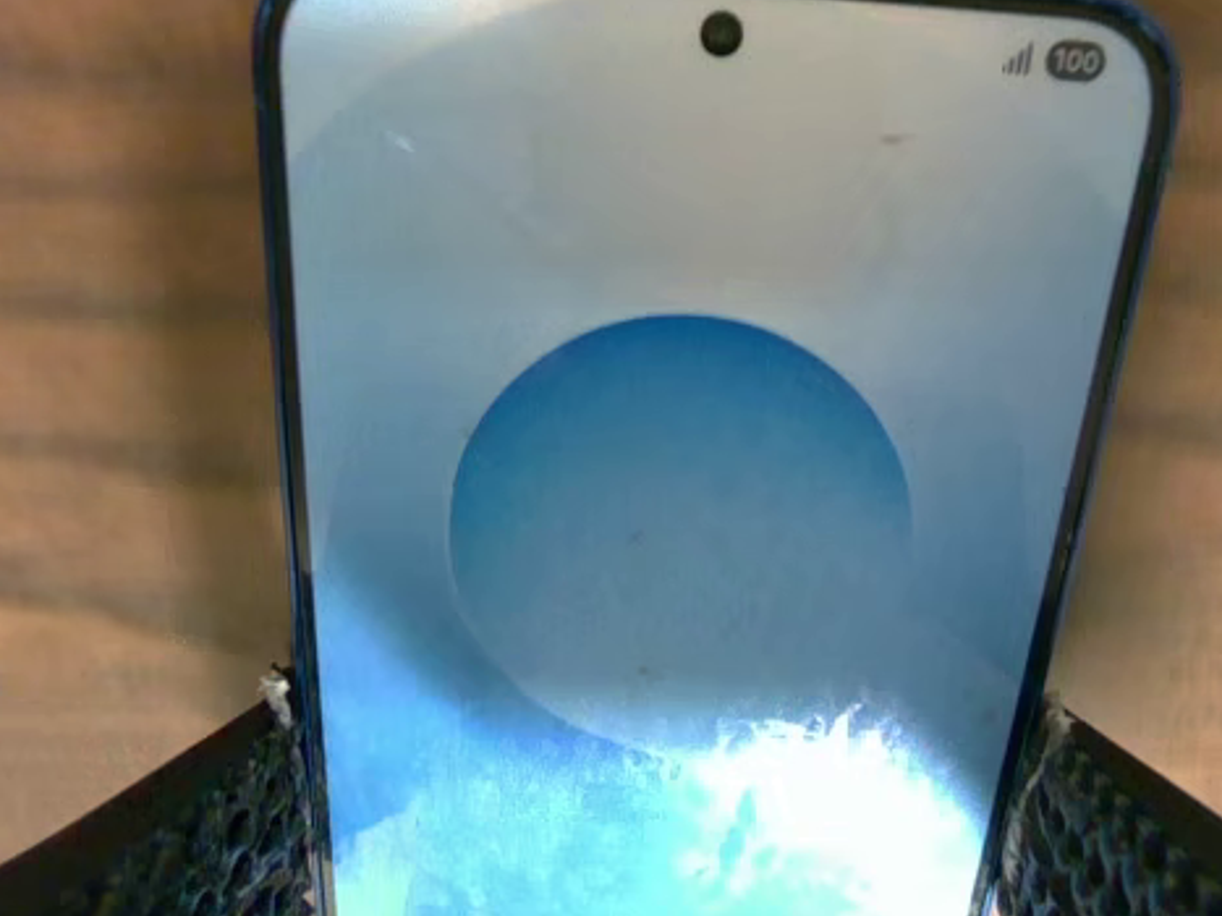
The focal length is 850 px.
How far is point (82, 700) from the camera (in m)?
0.095
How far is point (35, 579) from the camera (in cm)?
9.0
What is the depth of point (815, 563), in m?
0.076
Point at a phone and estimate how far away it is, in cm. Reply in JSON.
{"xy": [710, 234], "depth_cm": 6.7}
